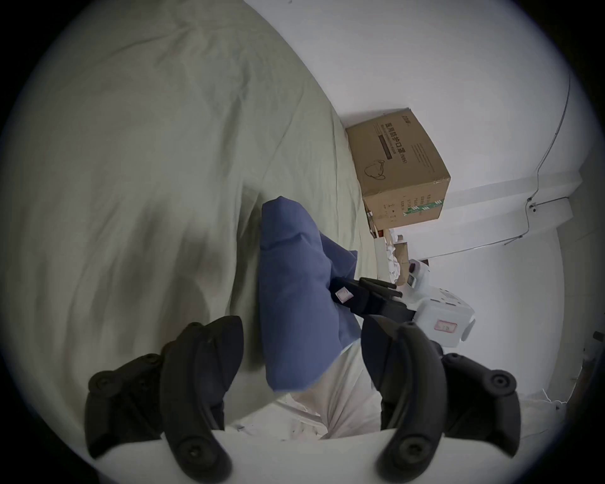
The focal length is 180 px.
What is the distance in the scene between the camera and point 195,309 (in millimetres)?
104

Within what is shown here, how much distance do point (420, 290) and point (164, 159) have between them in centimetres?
30.2

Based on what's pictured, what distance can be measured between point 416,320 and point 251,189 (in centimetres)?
25.1

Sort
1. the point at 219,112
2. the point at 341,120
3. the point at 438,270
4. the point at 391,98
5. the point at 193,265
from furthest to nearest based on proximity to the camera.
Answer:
1. the point at 438,270
2. the point at 341,120
3. the point at 391,98
4. the point at 219,112
5. the point at 193,265

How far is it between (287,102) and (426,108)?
1162 mm

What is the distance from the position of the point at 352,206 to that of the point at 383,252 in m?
0.46

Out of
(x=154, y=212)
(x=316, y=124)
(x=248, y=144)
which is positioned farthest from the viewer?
(x=316, y=124)

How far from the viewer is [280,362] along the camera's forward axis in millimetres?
132

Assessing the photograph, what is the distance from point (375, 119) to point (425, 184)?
0.60m

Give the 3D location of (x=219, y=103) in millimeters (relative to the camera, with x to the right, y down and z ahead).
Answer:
(-94, -158, 149)

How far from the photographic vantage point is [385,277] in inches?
34.02

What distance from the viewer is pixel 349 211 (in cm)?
52.4

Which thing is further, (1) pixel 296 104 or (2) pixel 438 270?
(2) pixel 438 270

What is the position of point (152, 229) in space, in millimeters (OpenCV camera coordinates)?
(-96, -9, 88)

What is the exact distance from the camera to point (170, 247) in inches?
3.86

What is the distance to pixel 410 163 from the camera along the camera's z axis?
0.77 metres

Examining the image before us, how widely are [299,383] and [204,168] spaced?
205 millimetres

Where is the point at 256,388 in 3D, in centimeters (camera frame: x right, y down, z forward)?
(-4.2, 13.5, 12.7)

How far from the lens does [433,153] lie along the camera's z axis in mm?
709

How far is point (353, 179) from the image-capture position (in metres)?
0.74

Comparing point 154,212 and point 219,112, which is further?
point 219,112

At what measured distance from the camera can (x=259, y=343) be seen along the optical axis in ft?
0.48

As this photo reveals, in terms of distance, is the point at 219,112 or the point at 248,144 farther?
the point at 248,144
